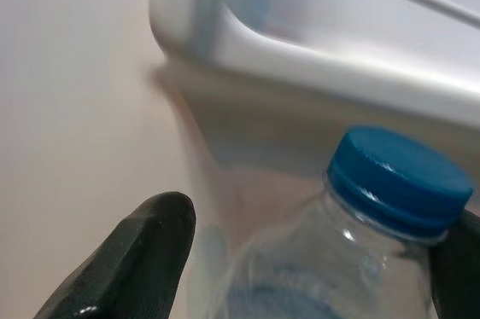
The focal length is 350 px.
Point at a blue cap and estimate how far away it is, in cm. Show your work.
Location: (399, 176)
Opposite edges: (337, 148), (458, 214)
Size in the image = sqrt((458 - 337)**2 + (214 - 148)**2) = 138 px
Real size ~ 2.6 cm
Distance = focal length * real size / size in the image = 350 * 2.6 / 138 = 6.6 cm
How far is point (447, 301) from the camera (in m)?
0.081
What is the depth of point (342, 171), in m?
0.069
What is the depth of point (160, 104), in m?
0.121
